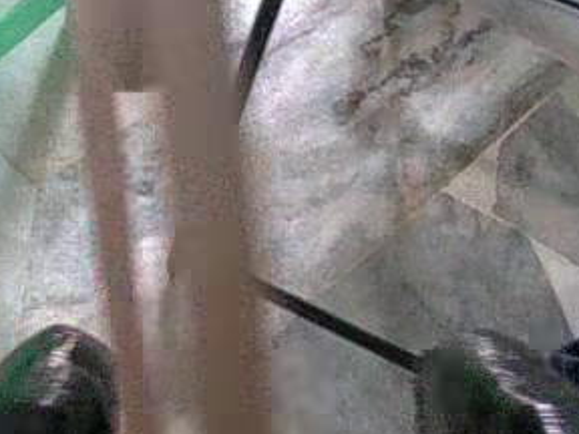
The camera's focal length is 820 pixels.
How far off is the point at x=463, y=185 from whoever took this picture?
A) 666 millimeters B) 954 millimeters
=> B) 954 millimeters
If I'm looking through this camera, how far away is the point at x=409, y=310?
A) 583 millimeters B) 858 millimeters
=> B) 858 millimeters
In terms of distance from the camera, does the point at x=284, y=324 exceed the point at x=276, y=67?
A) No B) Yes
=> A) No
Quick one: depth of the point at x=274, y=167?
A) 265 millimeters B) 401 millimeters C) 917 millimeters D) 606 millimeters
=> C) 917 millimeters
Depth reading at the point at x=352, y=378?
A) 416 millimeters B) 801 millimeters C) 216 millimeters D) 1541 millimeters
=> B) 801 millimeters
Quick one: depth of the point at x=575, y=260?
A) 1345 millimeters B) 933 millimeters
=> B) 933 millimeters
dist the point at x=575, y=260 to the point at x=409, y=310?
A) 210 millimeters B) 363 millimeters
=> A) 210 millimeters
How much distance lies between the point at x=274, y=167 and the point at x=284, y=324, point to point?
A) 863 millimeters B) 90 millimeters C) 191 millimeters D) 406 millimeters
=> C) 191 millimeters
